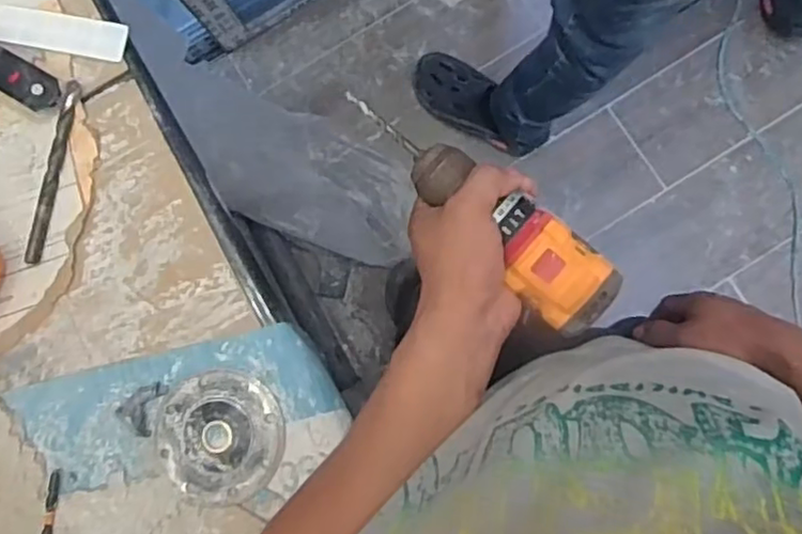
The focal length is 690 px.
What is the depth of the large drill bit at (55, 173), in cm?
48.6
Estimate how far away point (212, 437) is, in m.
0.453
